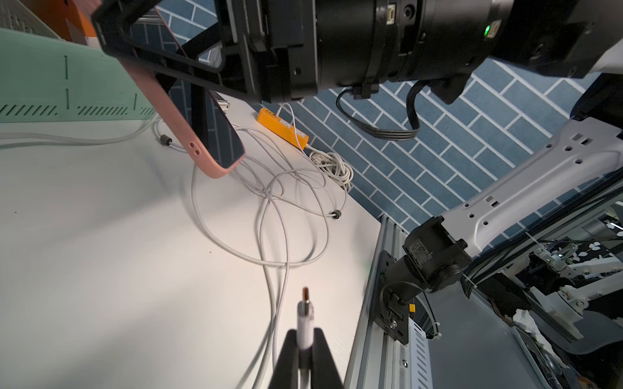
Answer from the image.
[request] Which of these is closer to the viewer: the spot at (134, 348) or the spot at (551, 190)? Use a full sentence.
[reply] Between the spot at (134, 348) and the spot at (551, 190), the one that comes first in depth is the spot at (134, 348).
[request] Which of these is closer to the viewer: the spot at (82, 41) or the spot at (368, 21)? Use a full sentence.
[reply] Between the spot at (82, 41) and the spot at (368, 21), the one that comes first in depth is the spot at (368, 21).
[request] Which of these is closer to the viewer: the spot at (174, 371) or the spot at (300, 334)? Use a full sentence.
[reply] Between the spot at (174, 371) and the spot at (300, 334), the one that comes first in depth is the spot at (300, 334).
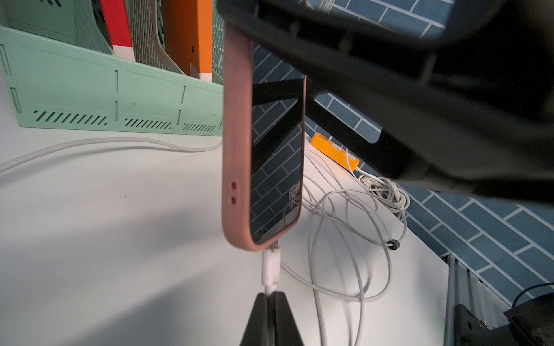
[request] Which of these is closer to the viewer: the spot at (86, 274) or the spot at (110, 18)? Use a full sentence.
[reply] Between the spot at (86, 274) and the spot at (110, 18), the one that comes first in depth is the spot at (86, 274).
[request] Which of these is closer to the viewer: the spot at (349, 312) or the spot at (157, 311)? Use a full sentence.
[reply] Between the spot at (349, 312) and the spot at (157, 311), the one that comes first in depth is the spot at (157, 311).
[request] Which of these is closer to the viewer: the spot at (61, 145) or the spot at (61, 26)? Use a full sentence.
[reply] Between the spot at (61, 145) and the spot at (61, 26), the one that comes first in depth is the spot at (61, 145).
